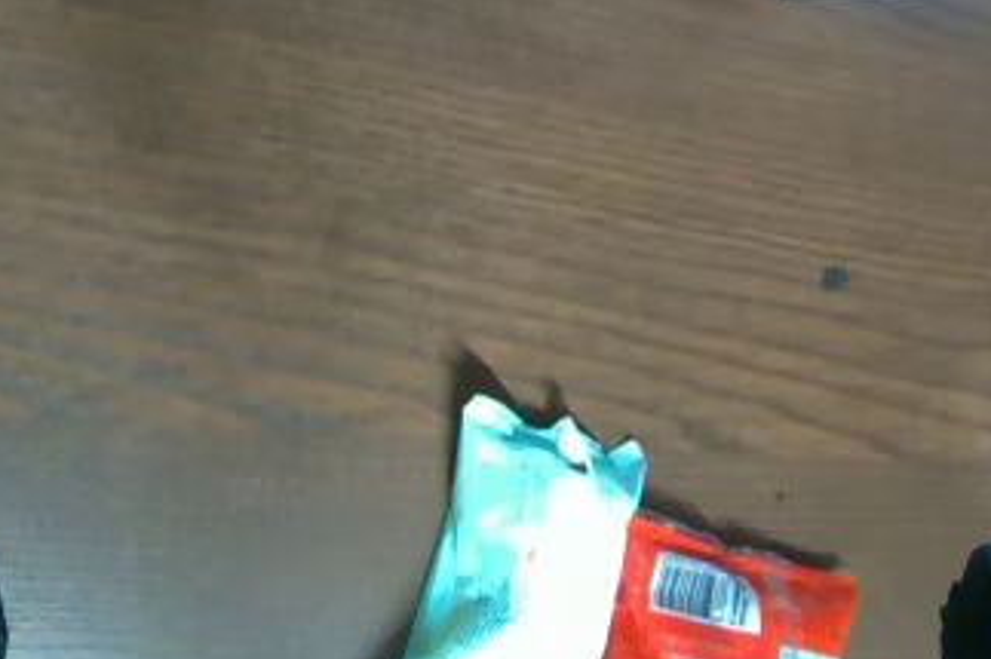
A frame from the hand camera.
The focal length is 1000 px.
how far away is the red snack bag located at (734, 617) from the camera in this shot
365 mm
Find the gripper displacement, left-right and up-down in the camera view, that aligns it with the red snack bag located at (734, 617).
right by 99 mm; down by 211 mm
